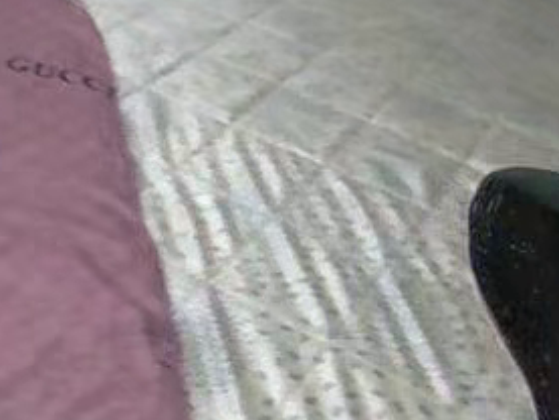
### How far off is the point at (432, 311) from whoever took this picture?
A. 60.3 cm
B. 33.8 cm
A. 60.3 cm

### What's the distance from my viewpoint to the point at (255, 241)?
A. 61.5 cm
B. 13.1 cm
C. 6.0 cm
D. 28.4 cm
A. 61.5 cm

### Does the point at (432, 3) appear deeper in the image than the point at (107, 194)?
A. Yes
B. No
A. Yes

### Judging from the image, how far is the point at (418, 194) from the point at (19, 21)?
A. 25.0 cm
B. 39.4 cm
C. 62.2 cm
B. 39.4 cm

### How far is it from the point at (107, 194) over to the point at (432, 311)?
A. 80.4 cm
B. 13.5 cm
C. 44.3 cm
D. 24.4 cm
D. 24.4 cm

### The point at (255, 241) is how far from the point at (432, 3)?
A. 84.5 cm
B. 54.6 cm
B. 54.6 cm

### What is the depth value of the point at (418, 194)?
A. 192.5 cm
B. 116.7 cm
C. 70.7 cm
C. 70.7 cm

